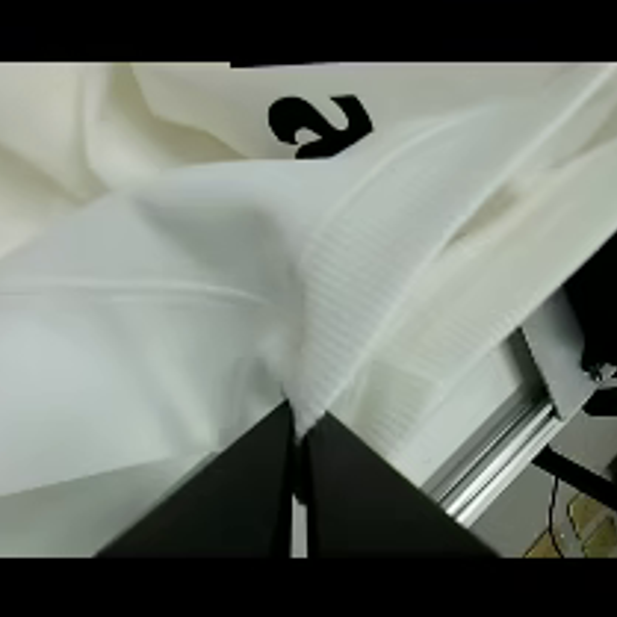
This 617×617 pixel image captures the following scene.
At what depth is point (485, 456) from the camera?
1.522ft

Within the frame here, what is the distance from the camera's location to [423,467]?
44.5cm

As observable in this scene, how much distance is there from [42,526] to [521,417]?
0.308m

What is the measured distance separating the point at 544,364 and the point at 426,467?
0.333ft

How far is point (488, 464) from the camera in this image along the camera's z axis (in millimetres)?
461

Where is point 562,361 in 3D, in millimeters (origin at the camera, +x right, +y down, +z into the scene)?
(166, 35, 471)

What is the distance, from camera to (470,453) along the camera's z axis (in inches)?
18.15

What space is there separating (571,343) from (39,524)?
13.44 inches

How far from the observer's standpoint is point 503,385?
0.464 m

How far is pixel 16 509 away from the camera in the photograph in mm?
315

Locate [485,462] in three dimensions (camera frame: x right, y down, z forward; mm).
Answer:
(114, 99, 461)

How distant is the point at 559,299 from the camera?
1.497 ft

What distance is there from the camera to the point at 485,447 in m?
0.463

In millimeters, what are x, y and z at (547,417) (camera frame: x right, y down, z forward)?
(161, 74, 483)

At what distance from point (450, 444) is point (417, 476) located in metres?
0.030

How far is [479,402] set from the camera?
457mm
